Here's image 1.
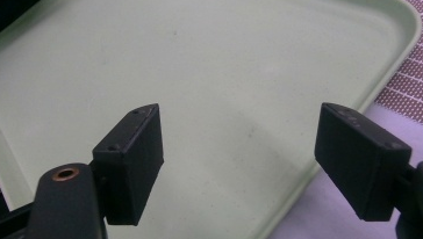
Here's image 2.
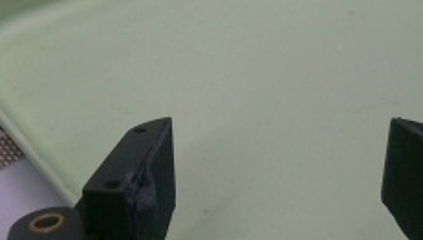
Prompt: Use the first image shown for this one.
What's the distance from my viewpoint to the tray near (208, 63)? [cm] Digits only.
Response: 19.6

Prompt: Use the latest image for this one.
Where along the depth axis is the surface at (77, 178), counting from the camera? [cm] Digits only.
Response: 15.4

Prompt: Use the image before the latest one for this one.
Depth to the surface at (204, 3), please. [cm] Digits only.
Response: 23.6

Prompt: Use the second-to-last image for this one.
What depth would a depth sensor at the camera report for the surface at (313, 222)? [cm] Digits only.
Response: 11.9

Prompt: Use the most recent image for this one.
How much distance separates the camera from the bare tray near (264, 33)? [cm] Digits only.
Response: 22.6

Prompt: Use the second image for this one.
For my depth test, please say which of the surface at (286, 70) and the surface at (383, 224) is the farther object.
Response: surface at (286, 70)

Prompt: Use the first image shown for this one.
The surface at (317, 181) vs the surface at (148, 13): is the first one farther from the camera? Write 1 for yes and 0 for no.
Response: 0

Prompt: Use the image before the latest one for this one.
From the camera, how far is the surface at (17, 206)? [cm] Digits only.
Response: 17.1

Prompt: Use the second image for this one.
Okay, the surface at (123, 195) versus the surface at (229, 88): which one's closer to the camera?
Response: surface at (123, 195)

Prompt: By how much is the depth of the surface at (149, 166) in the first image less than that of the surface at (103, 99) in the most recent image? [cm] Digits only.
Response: 8.5

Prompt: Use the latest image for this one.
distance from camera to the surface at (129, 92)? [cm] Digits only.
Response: 18.1

